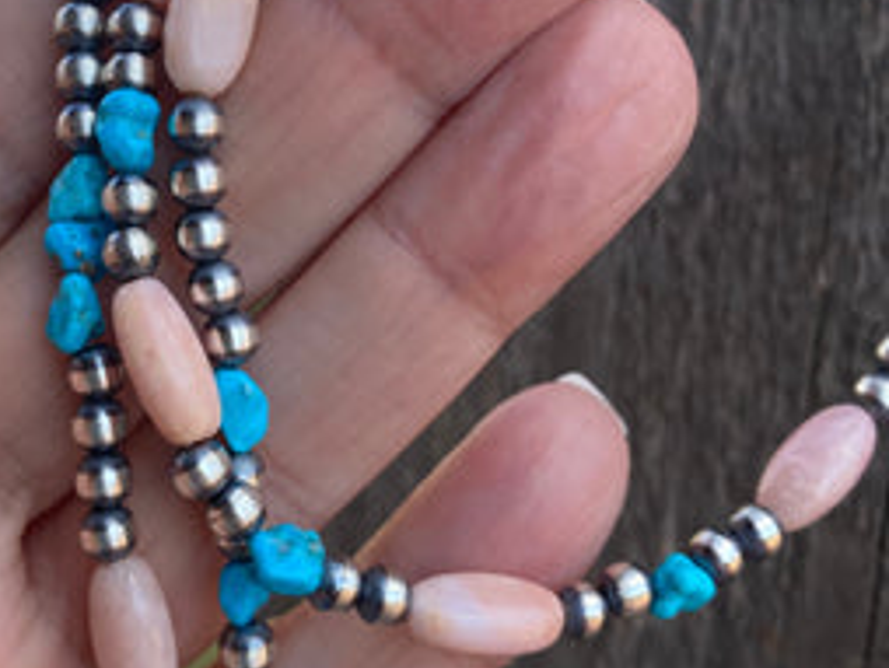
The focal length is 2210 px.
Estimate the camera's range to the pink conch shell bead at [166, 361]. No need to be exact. 0.18 m
